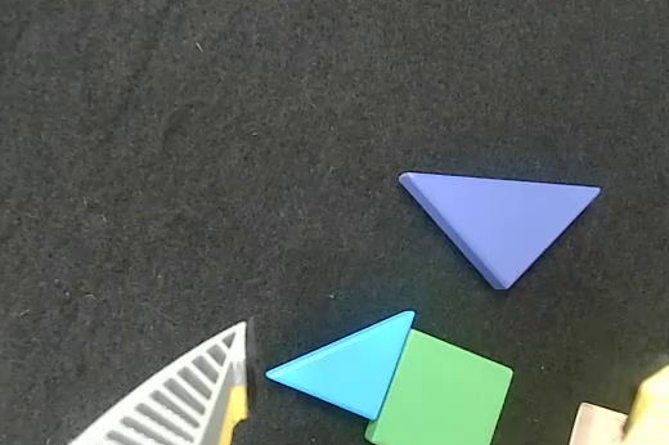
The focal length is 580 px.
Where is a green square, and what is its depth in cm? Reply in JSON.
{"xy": [443, 403], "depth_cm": 16.9}
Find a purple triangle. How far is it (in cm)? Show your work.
Pixel: (504, 220)
Endpoints: (491, 285), (500, 179)
Size in pixels = √((500 - 491)² + (285 - 179)²) = 106 px
Real size ≈ 3.3 cm
Distance = focal length · real size / size in pixels = 580 · 3.3 / 106 = 18.1 cm
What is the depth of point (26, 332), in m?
0.161
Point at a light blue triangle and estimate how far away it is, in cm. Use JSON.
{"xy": [350, 364], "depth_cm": 16.6}
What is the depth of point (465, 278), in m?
0.183
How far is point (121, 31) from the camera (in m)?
0.172
